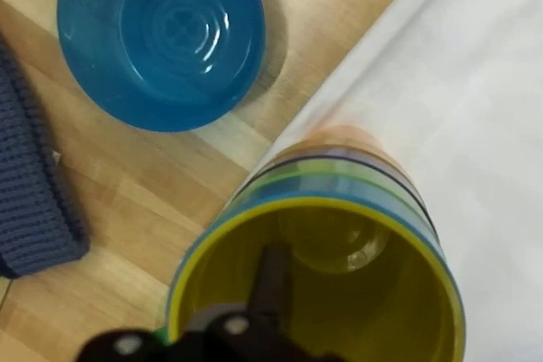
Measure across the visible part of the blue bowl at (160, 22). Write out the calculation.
True size ≈ 12.2 cm
Edge pixels: (57, 25), (264, 25)
Size in the image = 264 − 57 = 207 px
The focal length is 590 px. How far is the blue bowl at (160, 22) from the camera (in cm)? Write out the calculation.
Distance = focal length × true size ÷ size in the image = 590 × 12.2 ÷ 207 = 34.8 cm
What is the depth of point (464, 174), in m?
0.396
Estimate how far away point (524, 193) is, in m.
0.398
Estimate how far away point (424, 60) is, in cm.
37.6
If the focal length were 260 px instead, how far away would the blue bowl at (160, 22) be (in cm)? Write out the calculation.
Distance = focal length × true size ÷ size in the image = 260 × 12.2 ÷ 207 = 15.3 cm
